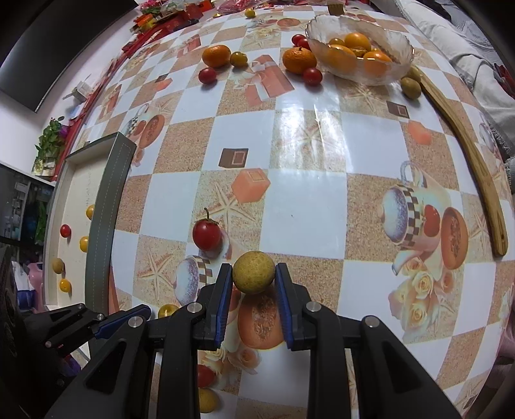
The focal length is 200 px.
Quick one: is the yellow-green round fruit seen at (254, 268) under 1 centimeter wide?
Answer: no
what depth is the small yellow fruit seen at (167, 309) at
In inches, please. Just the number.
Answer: 5.6
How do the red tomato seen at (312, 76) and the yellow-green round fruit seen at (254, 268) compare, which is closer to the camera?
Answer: yellow-green round fruit
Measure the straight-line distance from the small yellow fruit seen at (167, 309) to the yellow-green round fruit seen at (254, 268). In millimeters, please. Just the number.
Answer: 92
